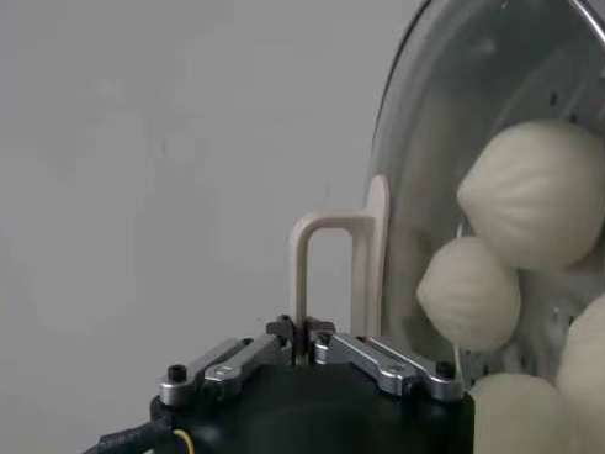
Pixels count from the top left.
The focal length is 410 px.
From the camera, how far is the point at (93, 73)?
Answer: Around 19.9 inches.
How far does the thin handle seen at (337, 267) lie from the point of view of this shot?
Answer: Around 21.6 inches.
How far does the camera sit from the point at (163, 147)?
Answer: Around 20.3 inches.
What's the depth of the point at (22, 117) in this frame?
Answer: Around 20.0 inches.
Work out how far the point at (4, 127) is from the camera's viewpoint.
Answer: Around 20.0 inches.
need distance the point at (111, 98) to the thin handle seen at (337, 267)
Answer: Around 14.5 inches.
